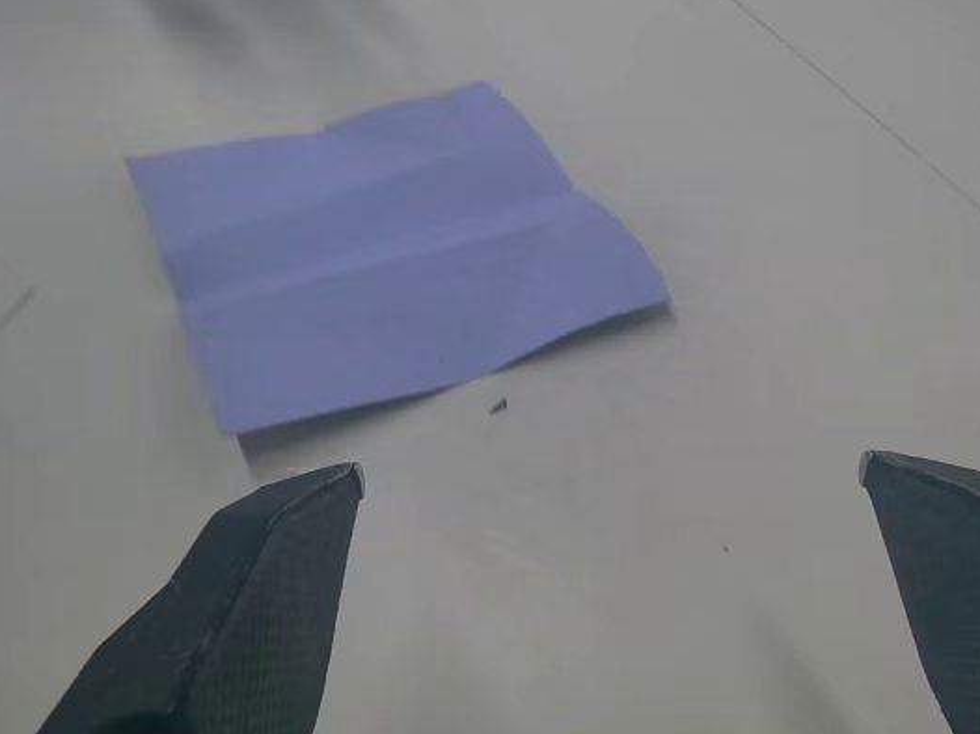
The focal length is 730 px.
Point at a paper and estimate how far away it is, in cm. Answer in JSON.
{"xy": [382, 258], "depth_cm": 23.9}
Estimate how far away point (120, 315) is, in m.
0.226
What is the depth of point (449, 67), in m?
0.309
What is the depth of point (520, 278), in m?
0.238
